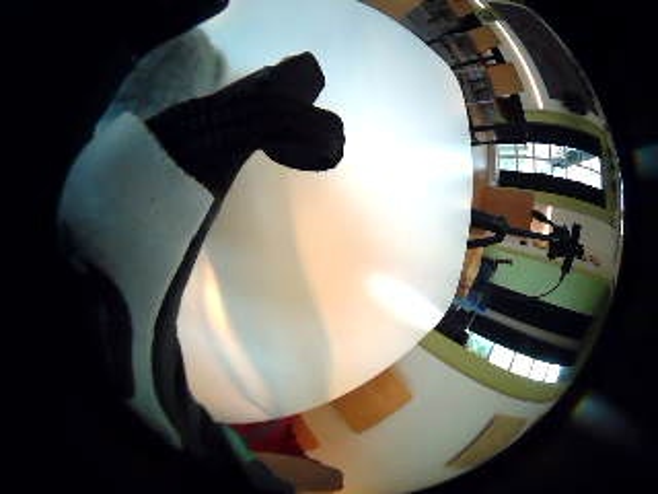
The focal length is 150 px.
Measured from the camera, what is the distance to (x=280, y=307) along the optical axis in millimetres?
107

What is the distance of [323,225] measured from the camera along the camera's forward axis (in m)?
0.11

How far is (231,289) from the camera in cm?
8.7

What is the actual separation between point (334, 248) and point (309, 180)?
2.09 inches

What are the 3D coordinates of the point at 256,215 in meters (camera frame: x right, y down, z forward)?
(-0.047, -0.014, 0.087)

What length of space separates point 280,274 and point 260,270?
14mm

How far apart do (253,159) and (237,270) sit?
2.75 inches

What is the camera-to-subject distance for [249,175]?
0.269 feet

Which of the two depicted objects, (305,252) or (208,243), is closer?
(208,243)

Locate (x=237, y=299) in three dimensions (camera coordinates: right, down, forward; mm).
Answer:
(-66, 42, 90)

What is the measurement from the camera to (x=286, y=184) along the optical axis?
93 millimetres

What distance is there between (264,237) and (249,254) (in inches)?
0.55

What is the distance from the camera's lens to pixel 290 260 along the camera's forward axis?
10.3 cm

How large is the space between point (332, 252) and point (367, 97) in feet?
0.47

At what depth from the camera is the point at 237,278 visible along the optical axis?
0.09 m

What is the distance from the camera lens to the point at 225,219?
0.08m

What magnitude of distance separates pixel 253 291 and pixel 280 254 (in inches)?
1.26

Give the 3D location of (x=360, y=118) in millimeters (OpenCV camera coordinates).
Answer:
(22, -100, 109)

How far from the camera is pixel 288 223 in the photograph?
98 millimetres
